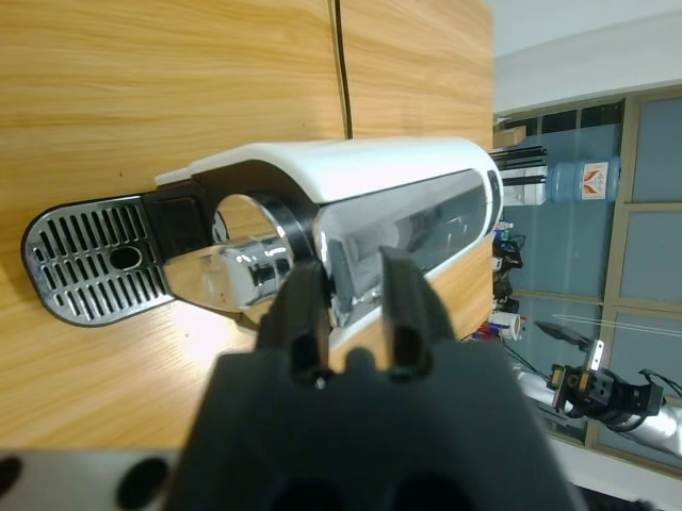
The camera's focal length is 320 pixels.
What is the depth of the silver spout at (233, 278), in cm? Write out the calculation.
True size ≈ 2.8 cm
Opposite edges: (222, 244), (243, 310)
Size in pixels = √((243 - 222)² + (310 - 244)²) = 69 px
Distance = focal length · true size / size in pixels = 320 · 2.8 / 69 = 13.0 cm
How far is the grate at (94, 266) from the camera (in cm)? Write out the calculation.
True size ≈ 8.3 cm
Opposite edges: (73, 204), (114, 322)
Size in pixels = √((114 - 73)² + (322 - 204)²) = 125 px
Distance = focal length · true size / size in pixels = 320 · 8.3 / 125 = 21.2 cm
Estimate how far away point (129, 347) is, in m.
0.257
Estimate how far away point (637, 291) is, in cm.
200.6
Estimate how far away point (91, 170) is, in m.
0.225
